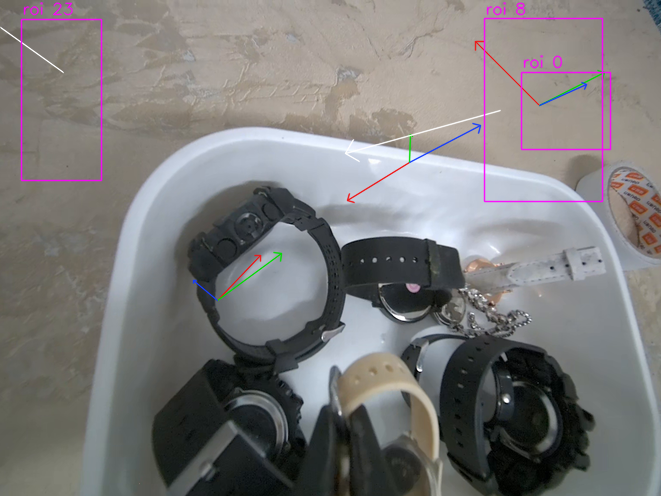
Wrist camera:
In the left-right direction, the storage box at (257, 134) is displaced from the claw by 34 millimeters to the left.
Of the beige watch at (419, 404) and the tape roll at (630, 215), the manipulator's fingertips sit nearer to the beige watch.
